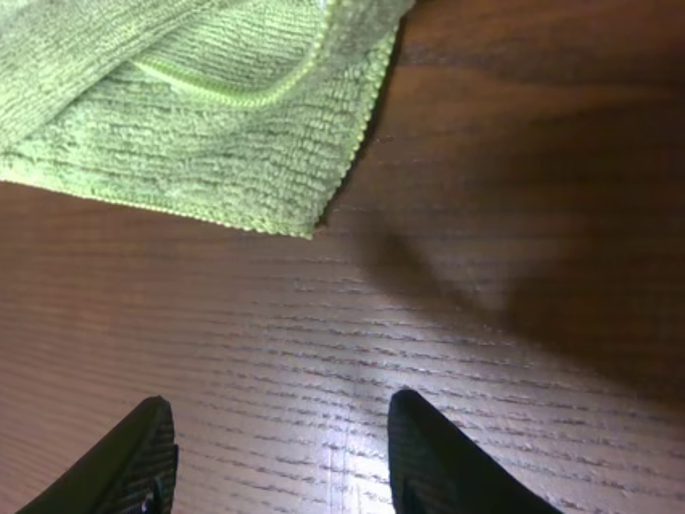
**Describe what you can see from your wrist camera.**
I see a dark brown surface with visible wood grain, and a folded light green cloth lying on it at the upper left. The two black fingers of my gripper reach in from the bottom edge. There is a bright reflection between them and a shadow on the right.

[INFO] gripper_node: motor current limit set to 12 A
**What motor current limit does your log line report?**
The log line reports a motor current limit of 12 A.

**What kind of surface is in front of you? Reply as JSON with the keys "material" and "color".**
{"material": "wood", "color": "dark brown"}

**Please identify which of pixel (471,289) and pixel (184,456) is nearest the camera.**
Pixel (471,289).

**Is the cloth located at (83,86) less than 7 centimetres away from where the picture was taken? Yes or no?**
No.

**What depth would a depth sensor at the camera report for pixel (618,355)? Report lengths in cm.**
11.0 centimetres.

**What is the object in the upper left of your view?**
It is a light green cloth with a ribbed texture and a stitched edge.

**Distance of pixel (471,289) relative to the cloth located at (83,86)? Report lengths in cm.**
12.0 centimetres.

